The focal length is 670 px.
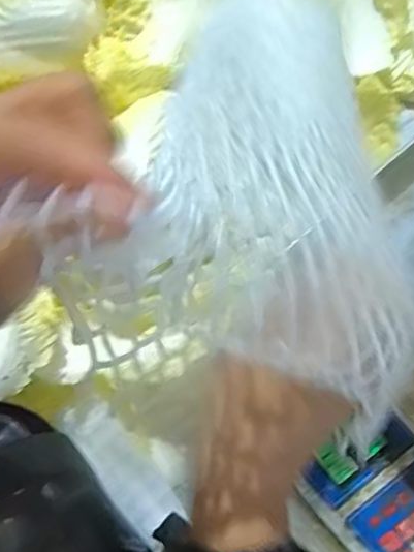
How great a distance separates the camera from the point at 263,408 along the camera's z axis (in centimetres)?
29.0

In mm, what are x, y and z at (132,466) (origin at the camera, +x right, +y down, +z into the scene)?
(-60, 156, 535)

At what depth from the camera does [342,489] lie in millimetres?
520

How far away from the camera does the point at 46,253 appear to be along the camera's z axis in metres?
0.220

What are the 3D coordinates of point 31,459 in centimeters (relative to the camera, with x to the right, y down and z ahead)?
(-10.5, 11.2, 40.0)

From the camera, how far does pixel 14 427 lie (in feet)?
1.391

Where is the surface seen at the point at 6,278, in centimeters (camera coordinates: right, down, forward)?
(-6.6, 0.2, 22.8)

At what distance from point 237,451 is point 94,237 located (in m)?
0.125

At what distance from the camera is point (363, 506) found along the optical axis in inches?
20.15

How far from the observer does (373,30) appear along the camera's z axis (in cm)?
67.4

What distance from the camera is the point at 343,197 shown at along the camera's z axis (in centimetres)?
30.8

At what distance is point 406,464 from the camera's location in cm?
50.2

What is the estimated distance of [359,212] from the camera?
0.313 meters
